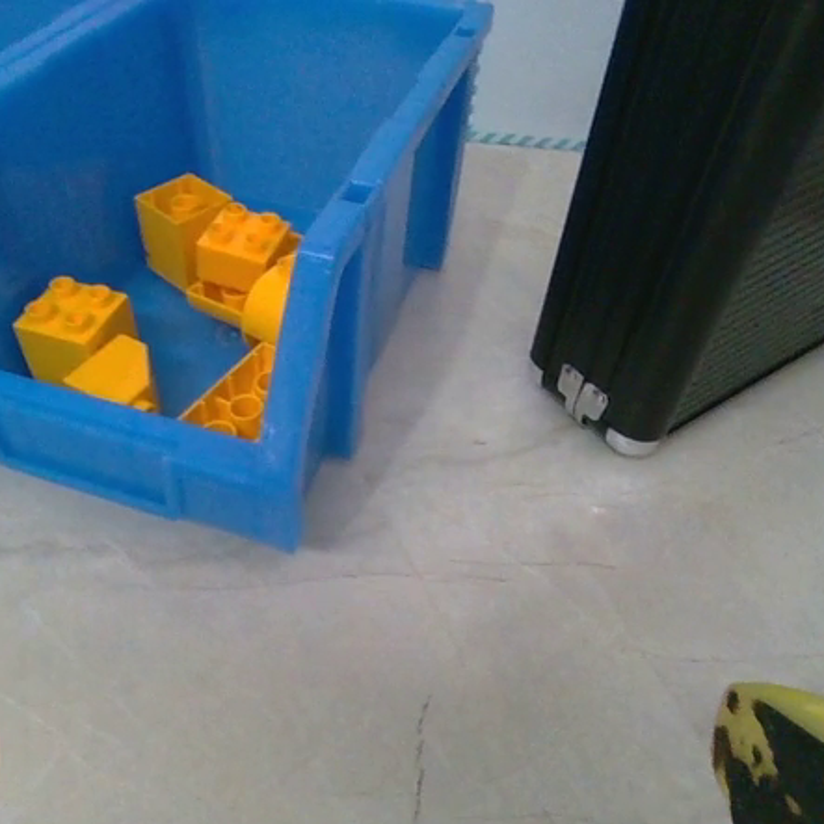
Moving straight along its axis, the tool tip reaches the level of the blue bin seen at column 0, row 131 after 20.6 cm.
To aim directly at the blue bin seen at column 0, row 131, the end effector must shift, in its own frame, up.
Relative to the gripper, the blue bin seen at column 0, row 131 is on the left.
